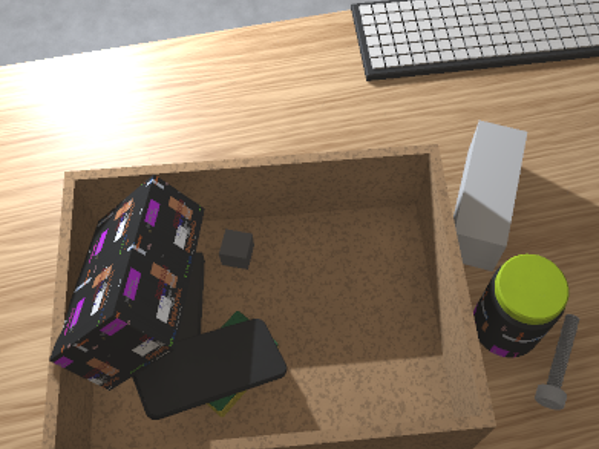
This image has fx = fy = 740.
1. Distance of the jar @ (520,305) from the lens (centimetres)? Format: JSON
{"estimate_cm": 71.1}
2. How far into the scene is the block @ (487,193), counting from the camera (centimetres)? Format: JSON
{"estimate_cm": 82.4}
3. Out of the box @ (130,287) and the surface at (210,278), which is closer in? Format: JSON
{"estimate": "box @ (130,287)"}
